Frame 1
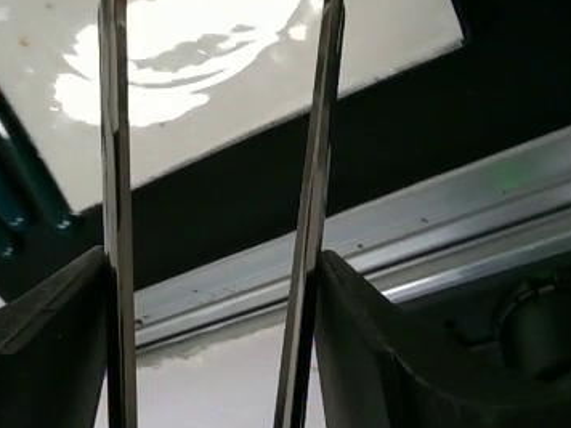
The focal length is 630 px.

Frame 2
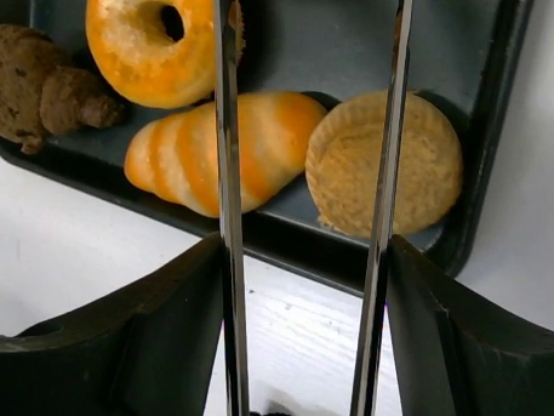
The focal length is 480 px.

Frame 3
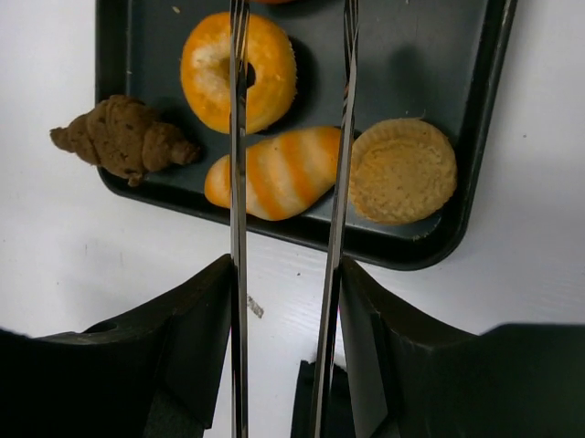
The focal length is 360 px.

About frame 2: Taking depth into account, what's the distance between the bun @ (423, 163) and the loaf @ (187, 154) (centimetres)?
11.8 centimetres
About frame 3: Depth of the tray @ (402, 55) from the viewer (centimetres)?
23.0 centimetres
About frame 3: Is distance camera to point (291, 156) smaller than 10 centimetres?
no
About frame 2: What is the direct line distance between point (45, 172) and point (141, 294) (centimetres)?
26.4 centimetres
